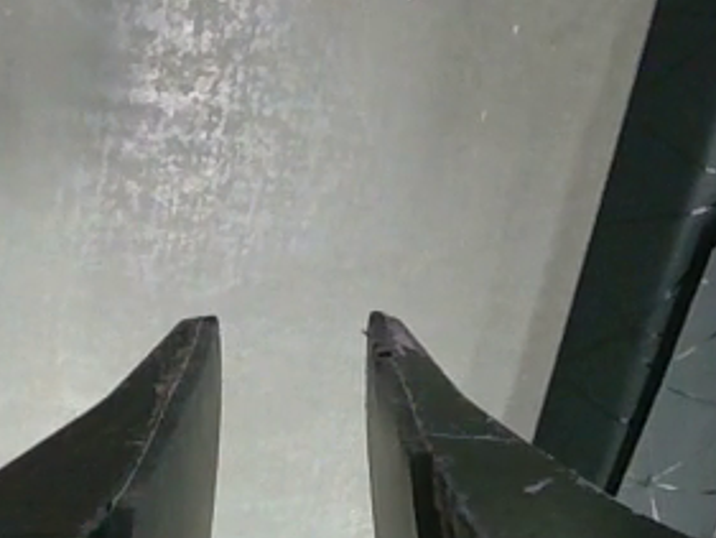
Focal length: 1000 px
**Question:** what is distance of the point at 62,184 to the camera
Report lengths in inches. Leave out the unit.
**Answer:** 6.9

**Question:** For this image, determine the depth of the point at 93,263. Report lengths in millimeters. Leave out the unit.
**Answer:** 187

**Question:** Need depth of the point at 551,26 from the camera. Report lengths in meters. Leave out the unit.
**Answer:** 0.213

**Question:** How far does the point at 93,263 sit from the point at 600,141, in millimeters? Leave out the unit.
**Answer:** 122

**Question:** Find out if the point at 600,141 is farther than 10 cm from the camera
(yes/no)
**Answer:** Yes

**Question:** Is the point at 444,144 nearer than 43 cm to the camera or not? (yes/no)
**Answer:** Yes

